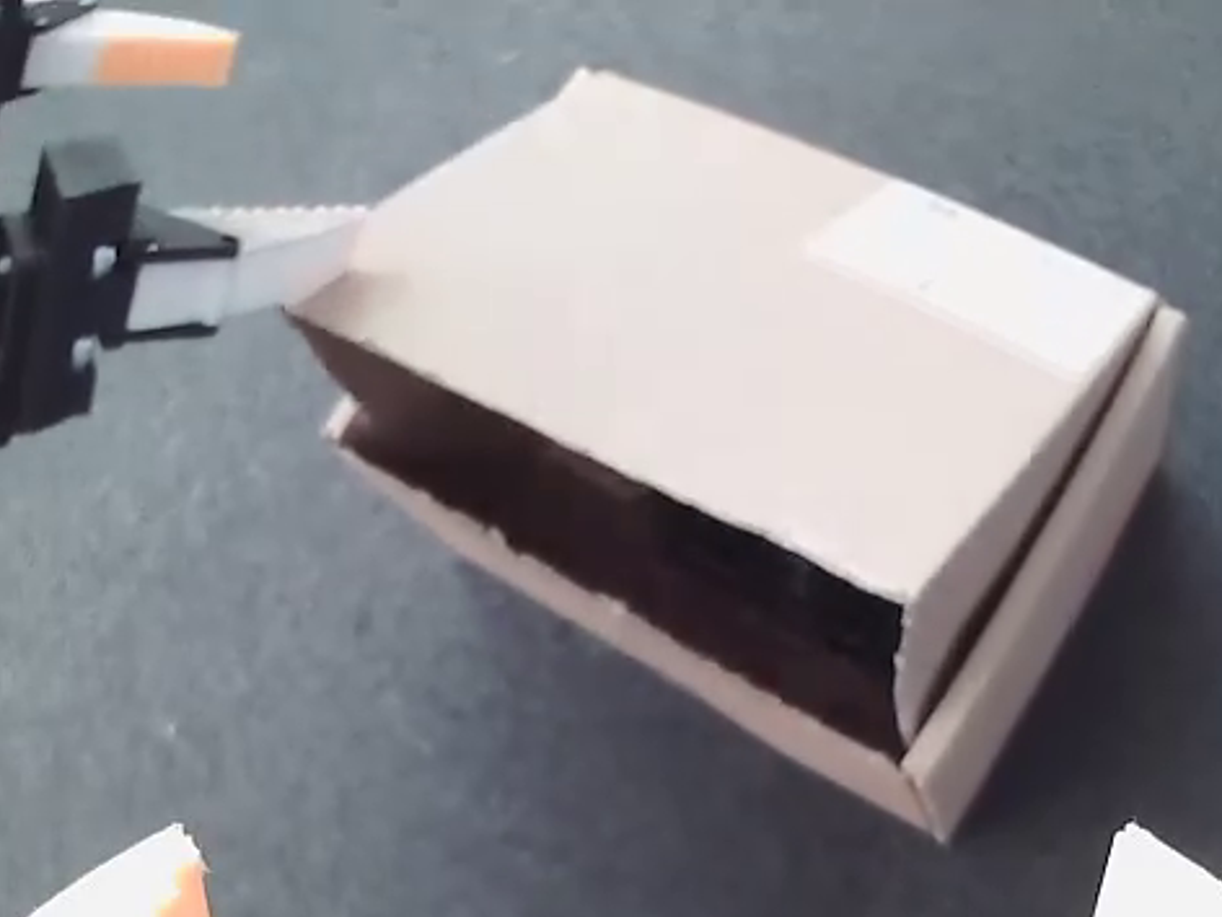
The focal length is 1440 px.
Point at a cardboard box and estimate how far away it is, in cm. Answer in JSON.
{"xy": [809, 431], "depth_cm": 27.9}
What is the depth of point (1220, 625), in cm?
36.4
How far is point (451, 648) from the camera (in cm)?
42.6
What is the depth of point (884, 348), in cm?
29.1
